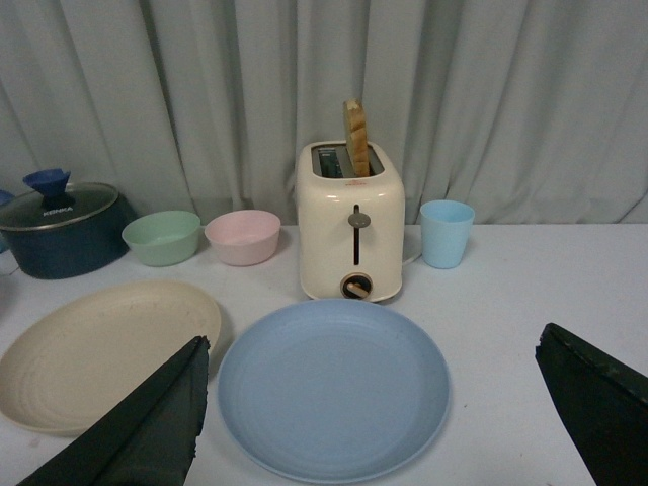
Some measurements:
How far in front of the end effector tip, along its axis, is the light blue plate at column 334, row 387? [cm] Roughly is fine. Answer: 20 cm
To line the tool tip up with the light blue plate at column 334, row 387, do you move up or down in the image? Answer: down
